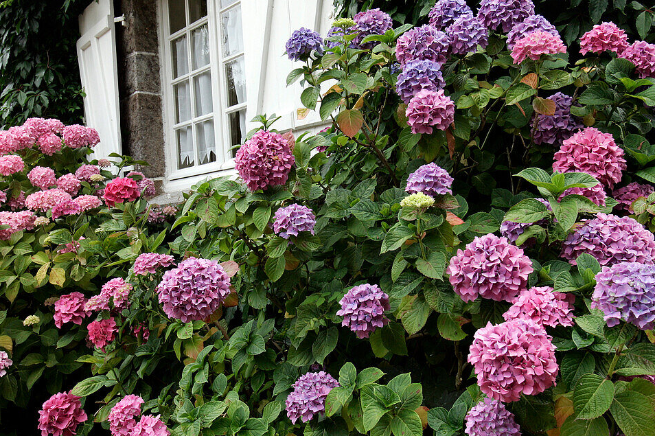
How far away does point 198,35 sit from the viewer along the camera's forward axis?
13.2 ft

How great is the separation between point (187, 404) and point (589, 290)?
1091 mm

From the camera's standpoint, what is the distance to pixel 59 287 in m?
2.25

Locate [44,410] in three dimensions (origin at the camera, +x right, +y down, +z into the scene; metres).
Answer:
(-1.08, 0.73, 1.96)

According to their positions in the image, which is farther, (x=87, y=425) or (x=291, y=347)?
(x=87, y=425)

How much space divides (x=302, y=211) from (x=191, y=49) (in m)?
3.09

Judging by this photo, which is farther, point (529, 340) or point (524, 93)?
point (524, 93)

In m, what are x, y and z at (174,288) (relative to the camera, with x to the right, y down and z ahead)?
(-0.43, 0.20, 1.44)

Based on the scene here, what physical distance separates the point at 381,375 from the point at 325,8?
2058 millimetres

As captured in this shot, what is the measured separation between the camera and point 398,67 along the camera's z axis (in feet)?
5.43

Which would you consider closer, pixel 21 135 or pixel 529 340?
pixel 529 340

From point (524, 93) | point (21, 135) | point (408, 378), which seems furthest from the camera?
point (21, 135)

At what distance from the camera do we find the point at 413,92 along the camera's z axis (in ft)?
4.93

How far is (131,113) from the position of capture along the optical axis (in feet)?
13.7

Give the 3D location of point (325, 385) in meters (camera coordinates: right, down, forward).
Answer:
(-0.01, 0.44, 1.34)

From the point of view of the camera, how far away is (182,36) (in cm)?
415

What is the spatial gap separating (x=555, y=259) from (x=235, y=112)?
113 inches

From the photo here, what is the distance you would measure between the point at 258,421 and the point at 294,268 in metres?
0.46

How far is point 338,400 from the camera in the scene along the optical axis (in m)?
1.22

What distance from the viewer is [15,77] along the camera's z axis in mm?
4391

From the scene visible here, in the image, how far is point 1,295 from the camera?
2.38 meters

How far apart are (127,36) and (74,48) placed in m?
0.74

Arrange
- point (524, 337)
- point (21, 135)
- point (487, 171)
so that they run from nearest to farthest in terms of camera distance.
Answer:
1. point (524, 337)
2. point (487, 171)
3. point (21, 135)
